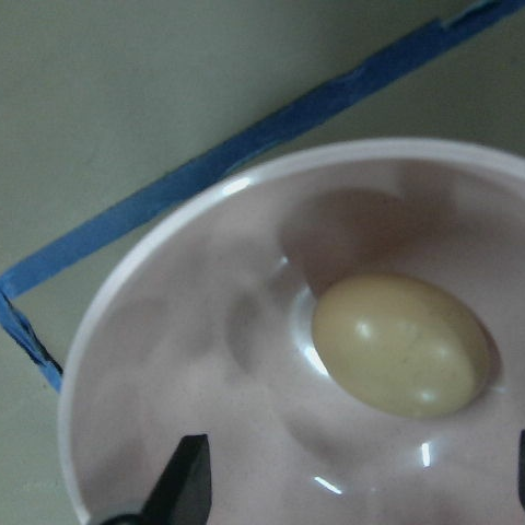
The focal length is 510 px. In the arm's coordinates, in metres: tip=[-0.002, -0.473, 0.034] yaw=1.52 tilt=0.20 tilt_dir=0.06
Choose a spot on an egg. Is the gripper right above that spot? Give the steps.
Egg: pixel (397, 339)
Going straight down, the gripper lands at: (352, 393)
Error right in the picture ≈ 0.012 m
Error up in the picture ≈ 0.034 m
Picture right, in the arm's axes = (cos(yaw), sin(yaw)) = (cos(1.52), sin(1.52)) = (0.051, 0.999)
Picture up, in the arm's axes = (-sin(yaw), cos(yaw)) = (-0.999, 0.051)
Move = error right × picture right + error up × picture up = 0.012 × (0.051, 0.999) + 0.034 × (-0.999, 0.051) = (-0.033, 0.014) m
Goal = tip + move = (-0.002, -0.473) + (-0.033, 0.014) = (-0.035, -0.459) m
Length of the move = √((-0.033)² + 0.014²) = 0.036 m
Lined up (within 0.02 m)? 0.036 ≥ 0.02, so no
